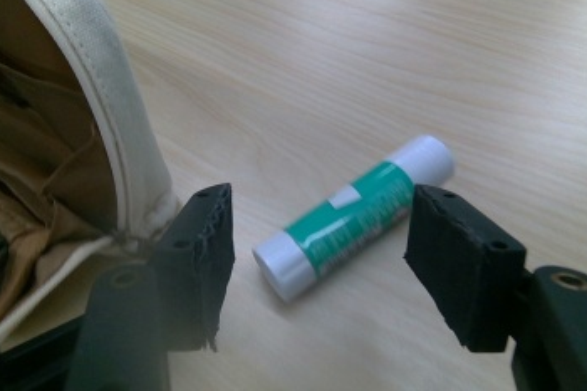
the green glue stick how wide
Use a full sentence.
The width across the green glue stick works out to 2.4 cm.
Looking at this photo, what's the depth of the green glue stick? Use a full sentence.
As far as I can tell, the green glue stick is 14.1 cm from the camera.
